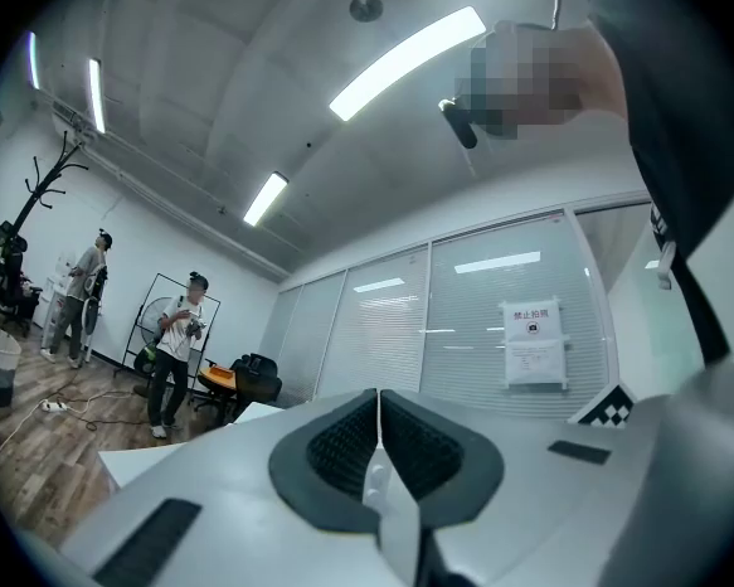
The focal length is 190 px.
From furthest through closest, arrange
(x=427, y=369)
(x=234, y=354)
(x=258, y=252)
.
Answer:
(x=258, y=252)
(x=234, y=354)
(x=427, y=369)

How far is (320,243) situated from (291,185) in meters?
1.169

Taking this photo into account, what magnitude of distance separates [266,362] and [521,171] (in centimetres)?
311.1

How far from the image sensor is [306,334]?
2.564 meters

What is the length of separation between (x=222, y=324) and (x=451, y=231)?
4.206 meters

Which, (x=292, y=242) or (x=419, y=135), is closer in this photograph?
(x=419, y=135)

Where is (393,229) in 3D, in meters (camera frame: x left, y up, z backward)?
(-0.305, 0.746, -2.140)

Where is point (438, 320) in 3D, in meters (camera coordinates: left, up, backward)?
(-0.524, -0.200, -1.325)

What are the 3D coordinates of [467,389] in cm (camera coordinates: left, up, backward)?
(-60.9, -59.2, -99.8)

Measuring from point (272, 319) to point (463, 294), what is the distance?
3732 millimetres

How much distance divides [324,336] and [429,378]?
1.421 meters

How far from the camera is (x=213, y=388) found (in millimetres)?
2479

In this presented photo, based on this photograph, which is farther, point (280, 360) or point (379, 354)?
point (280, 360)

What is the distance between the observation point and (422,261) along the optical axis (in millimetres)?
1665

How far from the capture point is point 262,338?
3.815m

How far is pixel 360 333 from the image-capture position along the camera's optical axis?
1843 millimetres

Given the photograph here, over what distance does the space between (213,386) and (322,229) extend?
11.370ft

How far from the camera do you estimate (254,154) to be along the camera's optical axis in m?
2.490

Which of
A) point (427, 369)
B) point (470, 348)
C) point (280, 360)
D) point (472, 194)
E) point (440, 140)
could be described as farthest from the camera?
point (280, 360)

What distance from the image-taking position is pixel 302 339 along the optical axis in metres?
2.592

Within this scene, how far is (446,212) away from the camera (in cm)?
169.1

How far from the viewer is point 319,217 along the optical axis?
3518 millimetres

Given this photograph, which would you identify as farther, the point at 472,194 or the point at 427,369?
the point at 472,194
